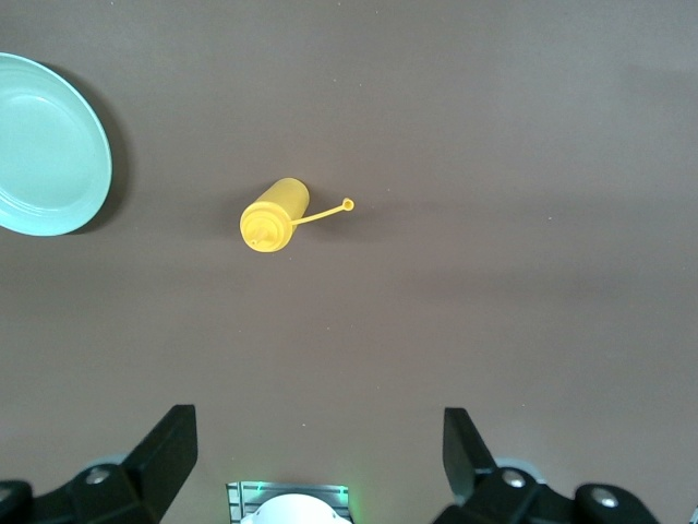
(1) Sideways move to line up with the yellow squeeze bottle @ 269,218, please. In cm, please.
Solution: 5.9 left
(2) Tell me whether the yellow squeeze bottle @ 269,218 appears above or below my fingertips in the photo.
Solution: above
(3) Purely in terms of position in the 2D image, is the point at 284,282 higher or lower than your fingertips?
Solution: higher
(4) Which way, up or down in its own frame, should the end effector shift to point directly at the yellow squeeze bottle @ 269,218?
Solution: up
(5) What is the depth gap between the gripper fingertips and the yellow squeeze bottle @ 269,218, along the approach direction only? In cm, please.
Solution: 21.7
